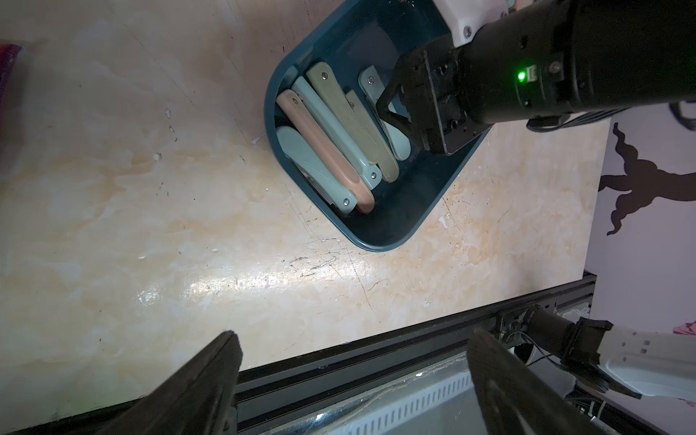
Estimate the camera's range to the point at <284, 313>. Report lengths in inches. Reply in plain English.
9.5 in from the camera.
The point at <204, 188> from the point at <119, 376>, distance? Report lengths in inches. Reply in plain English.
Close to 5.8 in.
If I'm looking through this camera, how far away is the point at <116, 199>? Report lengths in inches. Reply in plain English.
I'd estimate 6.7 in.
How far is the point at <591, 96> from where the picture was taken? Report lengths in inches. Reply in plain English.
I'd estimate 4.5 in.
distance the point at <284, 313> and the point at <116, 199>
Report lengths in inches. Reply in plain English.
It comes to 6.3 in.
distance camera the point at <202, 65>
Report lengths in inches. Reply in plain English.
7.2 in from the camera.
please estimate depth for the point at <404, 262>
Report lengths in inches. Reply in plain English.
12.1 in, roughly.
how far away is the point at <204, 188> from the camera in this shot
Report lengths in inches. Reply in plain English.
Depth: 7.7 in.
